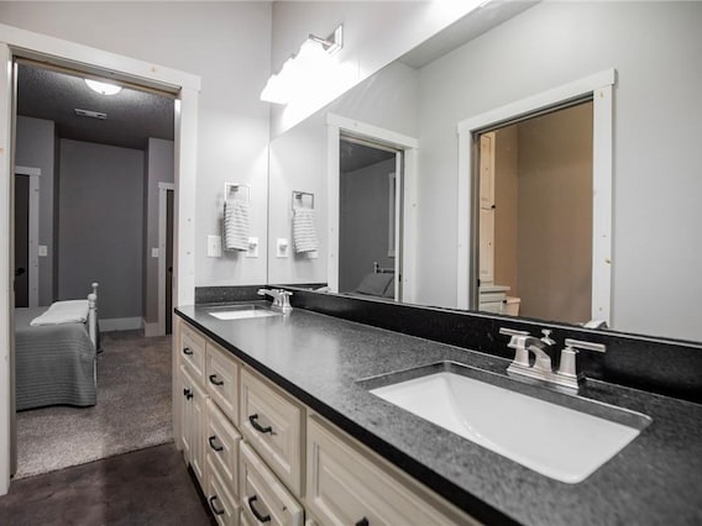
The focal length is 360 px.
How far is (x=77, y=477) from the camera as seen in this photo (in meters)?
1.72

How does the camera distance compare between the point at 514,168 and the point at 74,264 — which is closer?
the point at 514,168

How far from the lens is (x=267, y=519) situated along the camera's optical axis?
89 cm

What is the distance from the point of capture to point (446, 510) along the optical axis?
0.46 m

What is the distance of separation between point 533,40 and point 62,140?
567 centimetres

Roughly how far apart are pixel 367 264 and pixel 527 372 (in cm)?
83

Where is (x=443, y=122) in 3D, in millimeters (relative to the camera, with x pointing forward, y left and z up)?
(1202, -303, 463)

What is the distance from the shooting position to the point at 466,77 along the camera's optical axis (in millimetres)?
1134

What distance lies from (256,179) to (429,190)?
1.33 m

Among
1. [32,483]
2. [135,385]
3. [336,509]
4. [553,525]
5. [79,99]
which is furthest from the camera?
[79,99]

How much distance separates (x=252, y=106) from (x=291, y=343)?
5.59ft

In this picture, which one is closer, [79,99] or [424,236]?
[424,236]

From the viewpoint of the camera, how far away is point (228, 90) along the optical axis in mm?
2154

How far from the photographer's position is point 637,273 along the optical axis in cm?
79

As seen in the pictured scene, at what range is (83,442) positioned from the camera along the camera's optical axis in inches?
80.0

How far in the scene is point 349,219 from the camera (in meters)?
1.67

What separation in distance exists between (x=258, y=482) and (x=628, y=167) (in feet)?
3.78

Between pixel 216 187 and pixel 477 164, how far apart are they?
5.07 ft

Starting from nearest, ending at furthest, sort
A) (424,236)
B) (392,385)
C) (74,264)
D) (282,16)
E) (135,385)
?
1. (392,385)
2. (424,236)
3. (282,16)
4. (135,385)
5. (74,264)

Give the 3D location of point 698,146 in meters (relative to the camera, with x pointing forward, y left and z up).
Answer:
(0.69, -0.65, 0.22)

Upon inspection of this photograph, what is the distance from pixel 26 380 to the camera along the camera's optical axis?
94.4 inches

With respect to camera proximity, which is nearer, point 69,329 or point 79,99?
point 69,329

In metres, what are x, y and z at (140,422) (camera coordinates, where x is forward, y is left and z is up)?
(2.28, 1.35, -1.02)
